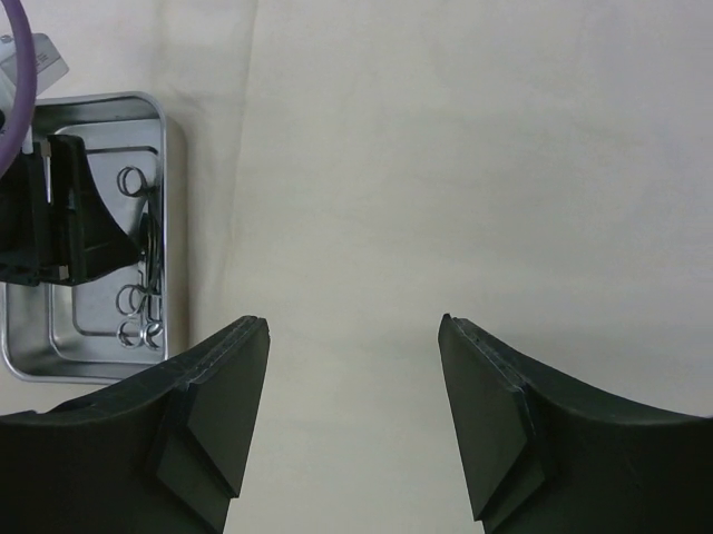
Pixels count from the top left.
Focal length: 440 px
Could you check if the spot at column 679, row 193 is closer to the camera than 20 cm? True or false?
False

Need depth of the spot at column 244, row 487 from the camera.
Approx. 38.1 cm

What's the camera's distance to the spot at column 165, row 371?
Approx. 9.3 cm

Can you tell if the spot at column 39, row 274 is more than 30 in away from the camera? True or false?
False

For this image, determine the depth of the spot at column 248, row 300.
Approx. 37.7 cm

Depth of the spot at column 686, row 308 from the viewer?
Approx. 32.1 cm

